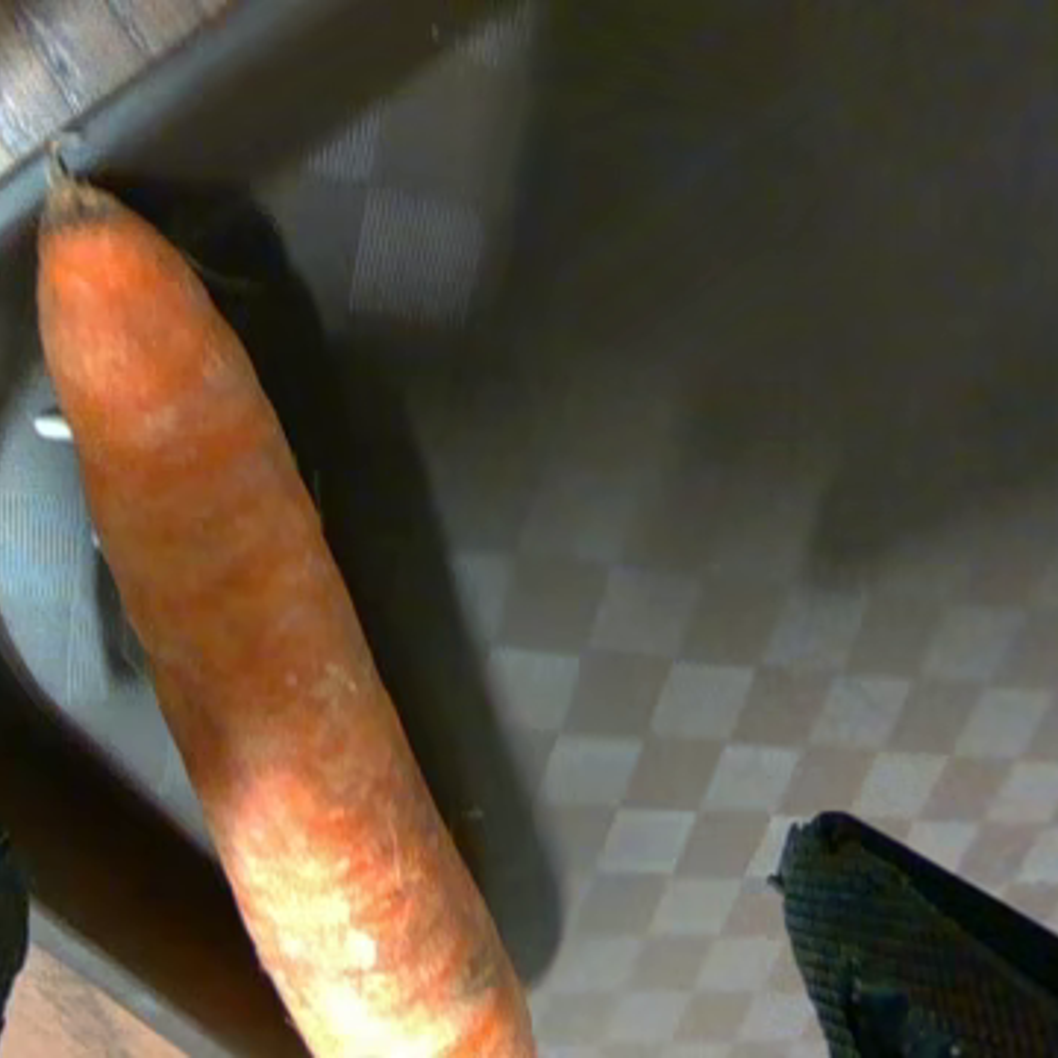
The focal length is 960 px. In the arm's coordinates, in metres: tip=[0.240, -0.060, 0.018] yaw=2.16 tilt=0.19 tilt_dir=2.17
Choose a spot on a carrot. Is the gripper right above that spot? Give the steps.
Carrot: at (354, 891)
Going straight down, the gripper lands at: (389, 868)
Gap right in the image ≈ -0.004 m
Gap up in the image ≈ -0.001 m
Image right, in the arm's axes = (cos(yaw), sin(yaw)) = (cos(2.16), sin(2.16)) = (-0.556, 0.831)
Image up, in the arm's axes = (-sin(yaw), cos(yaw)) = (-0.831, -0.556)
Move = gap right × image right + gap up × image up = -0.004 × (-0.556, 0.831) + (-0.001) × (-0.831, -0.556) = (0.003, -0.003) m
Goal = tip + move = (0.240, -0.060) + (0.003, -0.003) = (0.243, -0.063) m
Length of the move = √(0.003² + (-0.003)²) = 0.004 m
Lined up (within 0.02 m)? 0.004 < 0.02, so yes
